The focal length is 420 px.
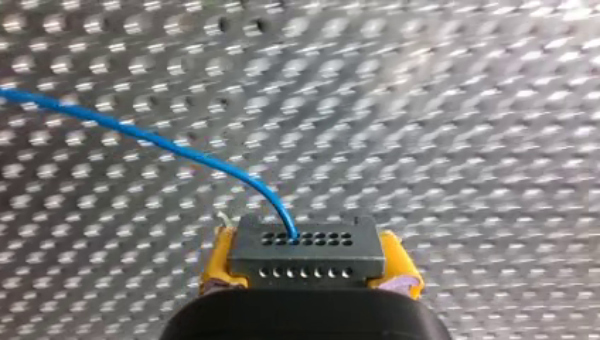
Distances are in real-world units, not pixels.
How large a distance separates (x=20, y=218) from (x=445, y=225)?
26.2 cm

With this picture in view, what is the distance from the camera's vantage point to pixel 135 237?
268 millimetres

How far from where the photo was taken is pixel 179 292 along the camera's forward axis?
0.287 m

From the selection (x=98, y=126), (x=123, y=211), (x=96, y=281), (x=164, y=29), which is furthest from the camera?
(x=96, y=281)

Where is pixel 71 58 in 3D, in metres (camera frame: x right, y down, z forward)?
(-0.119, -0.064, 0.221)

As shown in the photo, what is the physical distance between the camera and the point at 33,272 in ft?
0.908

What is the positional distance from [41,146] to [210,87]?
10.3 cm

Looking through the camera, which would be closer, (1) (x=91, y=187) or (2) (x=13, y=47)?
(2) (x=13, y=47)

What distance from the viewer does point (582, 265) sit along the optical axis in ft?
0.941

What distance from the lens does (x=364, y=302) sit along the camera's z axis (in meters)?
0.084

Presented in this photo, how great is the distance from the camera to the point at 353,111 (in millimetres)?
237

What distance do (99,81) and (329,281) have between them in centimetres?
17.6

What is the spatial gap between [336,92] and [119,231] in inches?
6.19

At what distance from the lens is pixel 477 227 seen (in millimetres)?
272

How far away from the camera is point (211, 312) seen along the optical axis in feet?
0.274

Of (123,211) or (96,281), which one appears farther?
(96,281)

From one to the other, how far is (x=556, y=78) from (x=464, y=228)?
101 mm

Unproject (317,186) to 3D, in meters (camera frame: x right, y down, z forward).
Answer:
(0.010, 0.003, 0.256)

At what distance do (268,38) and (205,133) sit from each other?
0.206 ft

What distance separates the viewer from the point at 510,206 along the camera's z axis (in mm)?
266

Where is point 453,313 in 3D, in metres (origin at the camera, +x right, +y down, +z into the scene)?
(0.107, 0.093, 0.302)

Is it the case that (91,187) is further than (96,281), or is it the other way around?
(96,281)

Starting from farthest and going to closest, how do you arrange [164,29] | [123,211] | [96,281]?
[96,281] → [123,211] → [164,29]
